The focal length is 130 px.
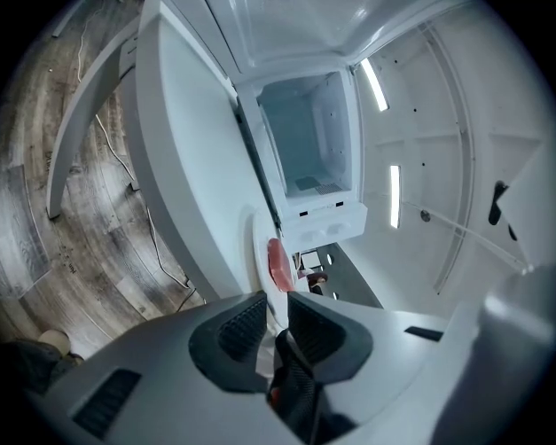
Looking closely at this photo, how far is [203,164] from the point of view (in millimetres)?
96

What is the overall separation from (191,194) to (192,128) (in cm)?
7.2

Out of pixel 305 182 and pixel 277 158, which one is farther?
pixel 305 182

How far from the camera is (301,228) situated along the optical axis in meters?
0.339

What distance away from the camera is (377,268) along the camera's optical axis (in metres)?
2.583

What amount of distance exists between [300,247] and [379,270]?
326.6cm

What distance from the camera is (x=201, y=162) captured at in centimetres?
9.5

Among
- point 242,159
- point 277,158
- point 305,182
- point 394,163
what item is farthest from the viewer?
point 394,163

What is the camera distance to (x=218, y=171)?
0.113 metres

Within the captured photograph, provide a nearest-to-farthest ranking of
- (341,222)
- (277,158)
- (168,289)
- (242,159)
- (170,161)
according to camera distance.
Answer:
(170,161) < (242,159) < (277,158) < (341,222) < (168,289)

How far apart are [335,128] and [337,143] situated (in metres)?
0.042

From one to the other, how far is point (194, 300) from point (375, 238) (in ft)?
14.266

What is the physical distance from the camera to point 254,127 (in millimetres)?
222

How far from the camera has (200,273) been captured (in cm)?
8.0

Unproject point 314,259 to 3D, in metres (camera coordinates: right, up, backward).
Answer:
(0.789, -0.801, -2.779)

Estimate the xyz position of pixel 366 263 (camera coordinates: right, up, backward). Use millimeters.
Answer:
(2143, -996, -2795)

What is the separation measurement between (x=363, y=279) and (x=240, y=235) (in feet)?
10.816

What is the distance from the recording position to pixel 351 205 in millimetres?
336

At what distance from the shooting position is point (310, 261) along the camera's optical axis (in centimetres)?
276.0

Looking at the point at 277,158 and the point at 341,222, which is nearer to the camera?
the point at 277,158

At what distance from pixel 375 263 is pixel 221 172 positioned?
12.070 ft

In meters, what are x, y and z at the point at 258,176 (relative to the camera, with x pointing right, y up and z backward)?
(-0.048, 0.114, -0.319)

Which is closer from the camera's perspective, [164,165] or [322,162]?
[164,165]
